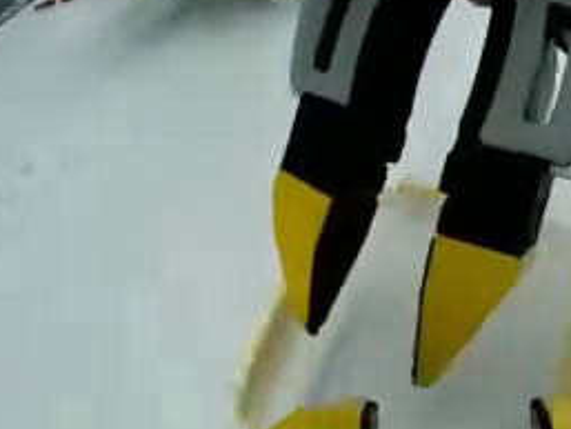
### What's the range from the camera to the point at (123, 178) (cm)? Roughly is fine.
37 cm

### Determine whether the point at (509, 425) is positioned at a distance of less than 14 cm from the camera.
no

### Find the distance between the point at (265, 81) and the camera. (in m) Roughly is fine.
0.42 m

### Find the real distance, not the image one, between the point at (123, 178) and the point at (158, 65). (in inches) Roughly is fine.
7 in

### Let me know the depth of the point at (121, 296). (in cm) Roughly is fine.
29 cm

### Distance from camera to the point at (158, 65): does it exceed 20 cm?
yes

